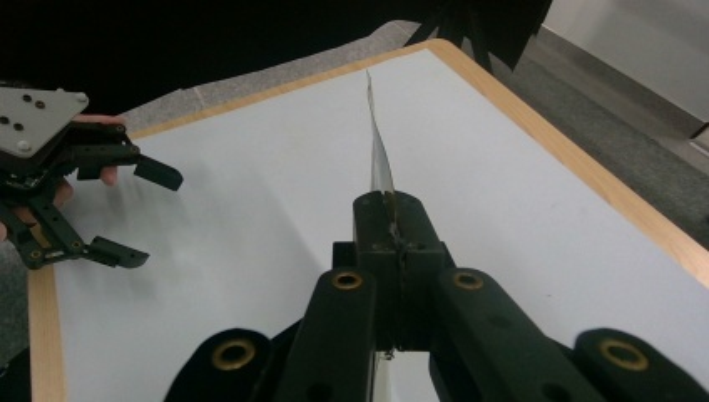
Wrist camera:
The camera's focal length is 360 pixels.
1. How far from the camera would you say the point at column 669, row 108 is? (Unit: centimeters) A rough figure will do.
Somewhere near 132 cm.
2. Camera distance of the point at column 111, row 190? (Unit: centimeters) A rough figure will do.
I'd estimate 37 cm.
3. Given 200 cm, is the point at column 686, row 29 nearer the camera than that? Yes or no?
yes
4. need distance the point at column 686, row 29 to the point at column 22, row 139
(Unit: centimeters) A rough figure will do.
That's roughly 170 cm.
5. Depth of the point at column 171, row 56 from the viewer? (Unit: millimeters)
Around 986 mm.
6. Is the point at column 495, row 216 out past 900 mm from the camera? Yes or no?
no
